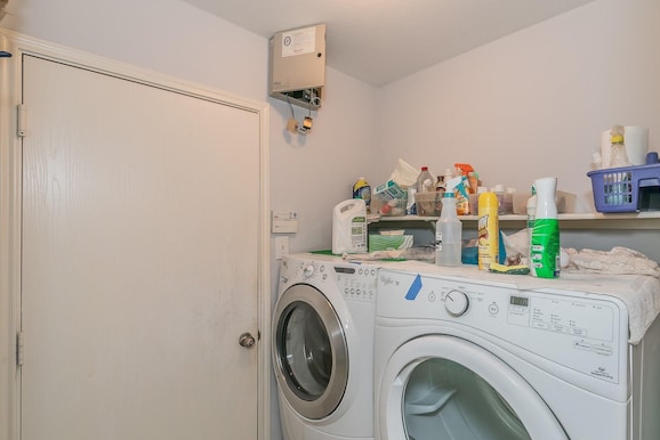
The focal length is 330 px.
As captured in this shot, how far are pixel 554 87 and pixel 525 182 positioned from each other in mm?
437

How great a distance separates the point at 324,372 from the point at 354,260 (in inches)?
22.0

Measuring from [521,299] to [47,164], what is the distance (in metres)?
1.53

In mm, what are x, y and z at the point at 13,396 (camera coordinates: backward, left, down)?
(-1060, 1000, 558)

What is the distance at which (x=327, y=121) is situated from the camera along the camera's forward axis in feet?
6.55

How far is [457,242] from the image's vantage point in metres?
1.25

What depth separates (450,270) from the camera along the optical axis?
3.67 ft

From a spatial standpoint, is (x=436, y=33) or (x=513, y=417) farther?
(x=436, y=33)

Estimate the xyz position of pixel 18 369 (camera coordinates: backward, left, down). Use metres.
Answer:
(-1.08, 1.00, 0.48)

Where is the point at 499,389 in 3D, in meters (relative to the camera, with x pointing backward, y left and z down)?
(-0.83, -0.43, 0.43)

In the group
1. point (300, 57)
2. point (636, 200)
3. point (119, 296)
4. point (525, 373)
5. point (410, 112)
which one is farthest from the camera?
point (410, 112)

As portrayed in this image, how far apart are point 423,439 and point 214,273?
1.07 metres

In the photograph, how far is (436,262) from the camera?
128 centimetres

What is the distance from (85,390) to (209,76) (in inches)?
53.0

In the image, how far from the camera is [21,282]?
1086 millimetres

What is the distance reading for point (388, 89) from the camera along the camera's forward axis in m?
2.24

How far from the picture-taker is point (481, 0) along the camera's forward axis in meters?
1.40

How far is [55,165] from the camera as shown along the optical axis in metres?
1.16

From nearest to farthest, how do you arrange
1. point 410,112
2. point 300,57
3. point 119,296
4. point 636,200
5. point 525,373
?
point 525,373, point 636,200, point 119,296, point 300,57, point 410,112

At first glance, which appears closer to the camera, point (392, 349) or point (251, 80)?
point (392, 349)

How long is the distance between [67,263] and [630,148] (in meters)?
1.97

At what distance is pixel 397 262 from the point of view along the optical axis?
1.37m

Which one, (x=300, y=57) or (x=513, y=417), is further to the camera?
(x=300, y=57)
